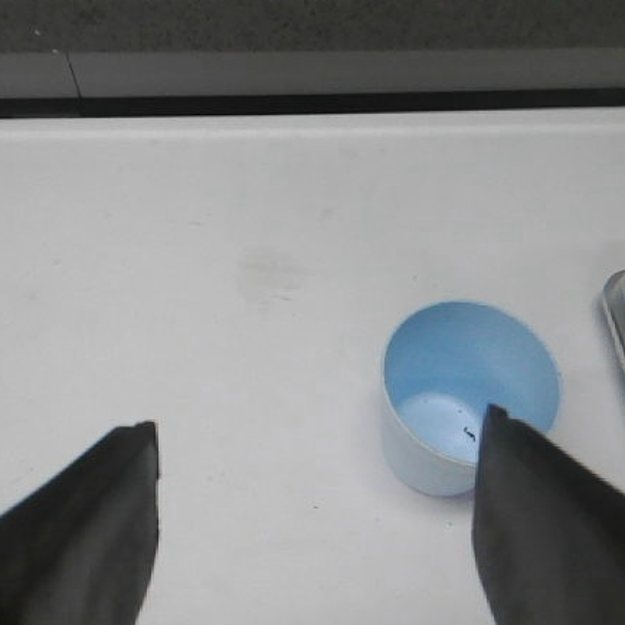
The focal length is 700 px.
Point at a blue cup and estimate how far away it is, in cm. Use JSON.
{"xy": [461, 357], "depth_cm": 35.1}
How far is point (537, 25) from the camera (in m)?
0.424
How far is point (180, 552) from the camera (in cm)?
33.4
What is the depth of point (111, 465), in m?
0.100
